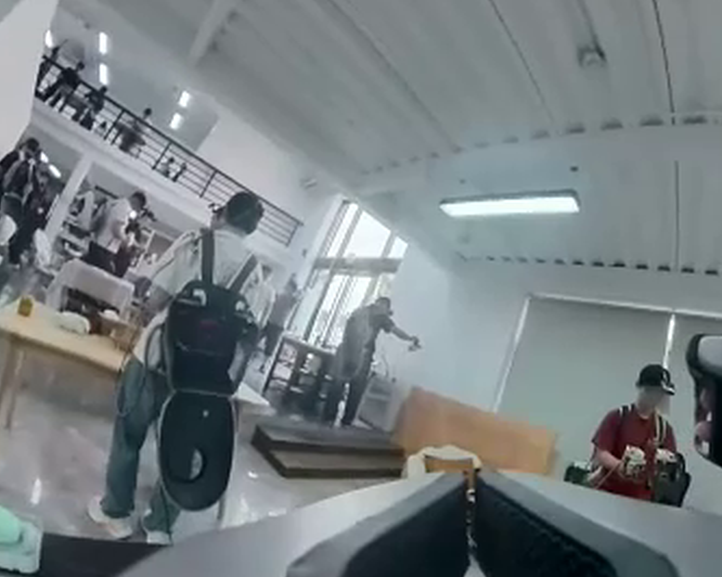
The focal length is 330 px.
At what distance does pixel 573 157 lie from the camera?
1.79m

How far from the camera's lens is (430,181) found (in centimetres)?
279.8

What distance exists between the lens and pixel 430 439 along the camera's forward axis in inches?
143.54

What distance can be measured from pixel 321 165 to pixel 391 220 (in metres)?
0.98

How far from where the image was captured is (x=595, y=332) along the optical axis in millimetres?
2902

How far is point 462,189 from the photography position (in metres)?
2.90

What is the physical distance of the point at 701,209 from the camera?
1504 mm

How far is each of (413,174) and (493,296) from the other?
1.99 metres

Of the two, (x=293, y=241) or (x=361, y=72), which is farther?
(x=293, y=241)

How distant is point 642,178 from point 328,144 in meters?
2.72

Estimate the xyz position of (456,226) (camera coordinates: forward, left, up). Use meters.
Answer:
(3.664, -1.075, 0.731)

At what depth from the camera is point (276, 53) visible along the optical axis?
223.9cm

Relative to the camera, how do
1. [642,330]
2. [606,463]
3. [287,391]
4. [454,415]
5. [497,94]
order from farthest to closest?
[287,391] → [454,415] → [642,330] → [497,94] → [606,463]

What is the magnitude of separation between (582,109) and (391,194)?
7.518 ft

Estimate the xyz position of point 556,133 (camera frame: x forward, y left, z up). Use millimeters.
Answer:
(1764, -1196, 1046)

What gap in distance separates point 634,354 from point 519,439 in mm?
1510

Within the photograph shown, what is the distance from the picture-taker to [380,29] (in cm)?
169.9

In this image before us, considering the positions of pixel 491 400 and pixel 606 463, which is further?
pixel 491 400

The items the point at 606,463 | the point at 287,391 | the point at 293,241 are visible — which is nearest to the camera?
the point at 606,463

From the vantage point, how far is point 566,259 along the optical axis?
3164 millimetres

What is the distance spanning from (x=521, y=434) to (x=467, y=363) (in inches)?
49.96

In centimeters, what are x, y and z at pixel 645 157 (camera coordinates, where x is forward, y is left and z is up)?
(143.4, -165.4, 85.7)

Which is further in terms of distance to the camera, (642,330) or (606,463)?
(642,330)
